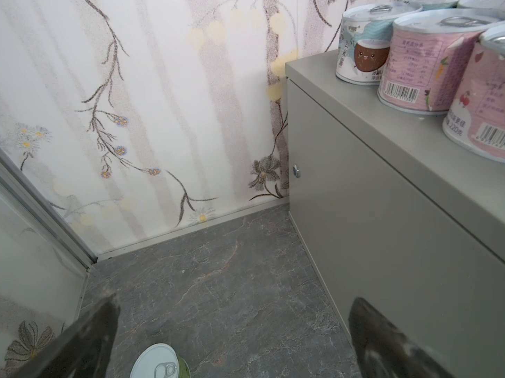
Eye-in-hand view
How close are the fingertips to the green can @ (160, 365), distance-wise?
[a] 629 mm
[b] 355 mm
b
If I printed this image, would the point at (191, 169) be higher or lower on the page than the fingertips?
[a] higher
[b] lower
a
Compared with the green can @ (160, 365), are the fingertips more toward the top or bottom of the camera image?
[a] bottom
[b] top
b
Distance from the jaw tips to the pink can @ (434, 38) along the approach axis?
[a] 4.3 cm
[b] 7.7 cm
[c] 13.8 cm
c
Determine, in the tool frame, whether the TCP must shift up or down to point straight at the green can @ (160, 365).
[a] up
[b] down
b
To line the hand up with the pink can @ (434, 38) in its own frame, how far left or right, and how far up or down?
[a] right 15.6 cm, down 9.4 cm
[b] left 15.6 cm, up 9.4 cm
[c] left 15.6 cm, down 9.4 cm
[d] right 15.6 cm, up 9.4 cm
d
